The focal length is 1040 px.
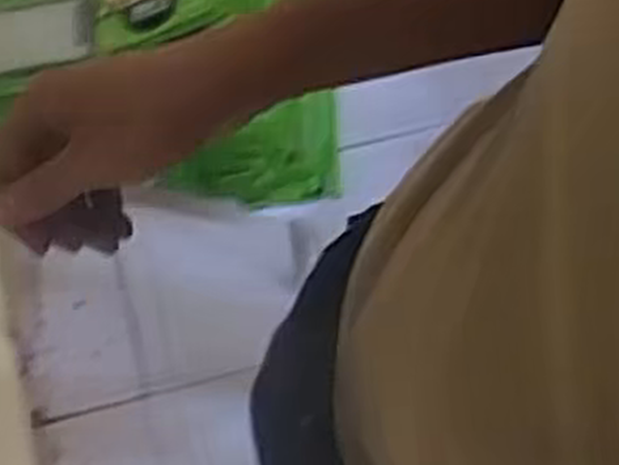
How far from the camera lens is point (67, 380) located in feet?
4.850

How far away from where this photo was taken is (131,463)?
4.748ft

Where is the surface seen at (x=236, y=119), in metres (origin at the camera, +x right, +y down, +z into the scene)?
(-0.034, -0.052, 0.482)

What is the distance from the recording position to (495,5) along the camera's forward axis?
479 mm

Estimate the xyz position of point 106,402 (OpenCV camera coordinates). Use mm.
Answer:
(-285, 238, 1467)

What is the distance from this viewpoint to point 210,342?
1499mm

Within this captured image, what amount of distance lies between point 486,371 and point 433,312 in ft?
0.139

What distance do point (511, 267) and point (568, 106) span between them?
0.083 meters

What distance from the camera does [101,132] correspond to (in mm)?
465

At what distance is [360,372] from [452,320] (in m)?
0.092

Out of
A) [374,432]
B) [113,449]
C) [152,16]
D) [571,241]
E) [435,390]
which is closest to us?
[571,241]

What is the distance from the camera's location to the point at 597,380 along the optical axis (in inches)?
13.91

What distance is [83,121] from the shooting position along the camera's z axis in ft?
1.523

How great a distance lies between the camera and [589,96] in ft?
1.070

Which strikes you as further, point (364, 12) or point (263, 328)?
point (263, 328)

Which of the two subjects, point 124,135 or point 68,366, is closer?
point 124,135

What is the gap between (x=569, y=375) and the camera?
370mm

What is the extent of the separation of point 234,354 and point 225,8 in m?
0.701

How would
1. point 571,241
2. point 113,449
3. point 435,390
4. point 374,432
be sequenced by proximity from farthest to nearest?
point 113,449, point 374,432, point 435,390, point 571,241

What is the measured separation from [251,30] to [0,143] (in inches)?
4.83

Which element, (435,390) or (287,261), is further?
(287,261)

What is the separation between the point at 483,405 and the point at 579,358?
7.4cm

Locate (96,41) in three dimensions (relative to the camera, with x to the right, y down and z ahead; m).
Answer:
(-0.190, -0.170, 0.920)
